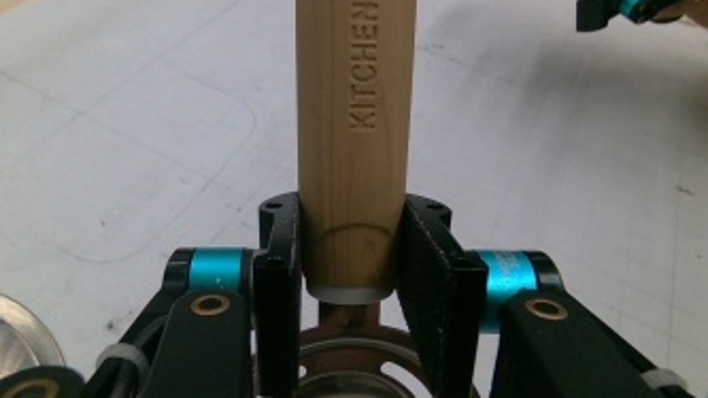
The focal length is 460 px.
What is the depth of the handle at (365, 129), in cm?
9.1
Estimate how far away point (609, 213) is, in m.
0.277
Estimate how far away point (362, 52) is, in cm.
8.6
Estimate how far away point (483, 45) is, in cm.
37.6
